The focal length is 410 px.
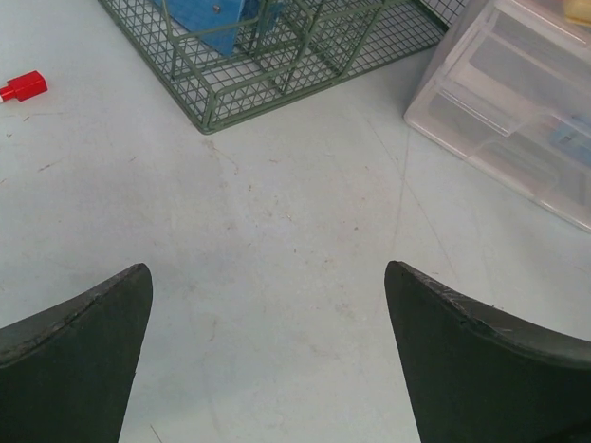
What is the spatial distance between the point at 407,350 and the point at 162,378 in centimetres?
16.8

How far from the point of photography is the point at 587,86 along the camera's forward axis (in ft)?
1.118

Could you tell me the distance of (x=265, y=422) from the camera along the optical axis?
0.804 ft

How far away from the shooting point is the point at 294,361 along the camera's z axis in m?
0.270

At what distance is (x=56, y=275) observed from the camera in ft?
0.806

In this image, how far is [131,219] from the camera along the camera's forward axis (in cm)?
28.1

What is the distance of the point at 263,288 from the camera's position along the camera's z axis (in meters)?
0.288

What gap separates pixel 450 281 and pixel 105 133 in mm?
303

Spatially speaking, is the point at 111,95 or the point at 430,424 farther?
the point at 111,95

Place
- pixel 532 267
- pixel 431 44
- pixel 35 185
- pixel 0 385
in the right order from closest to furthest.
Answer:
pixel 0 385 → pixel 35 185 → pixel 532 267 → pixel 431 44

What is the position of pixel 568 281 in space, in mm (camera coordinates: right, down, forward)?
(253, 56, 392)

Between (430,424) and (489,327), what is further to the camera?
(430,424)

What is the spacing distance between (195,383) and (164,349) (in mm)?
28

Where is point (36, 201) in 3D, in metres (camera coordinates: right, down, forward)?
(-0.175, -0.014, 0.264)

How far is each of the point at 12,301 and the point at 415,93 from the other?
39.9cm

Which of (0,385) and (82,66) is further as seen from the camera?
(82,66)

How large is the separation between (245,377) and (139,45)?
0.981ft

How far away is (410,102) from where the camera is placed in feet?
1.417

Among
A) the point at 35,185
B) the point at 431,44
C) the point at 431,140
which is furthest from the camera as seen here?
the point at 431,44

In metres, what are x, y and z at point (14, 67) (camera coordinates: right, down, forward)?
(-0.225, -0.123, 0.311)

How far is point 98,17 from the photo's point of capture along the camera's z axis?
1.204 ft

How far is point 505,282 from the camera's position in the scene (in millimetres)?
365

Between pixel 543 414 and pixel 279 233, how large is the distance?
10.05 inches
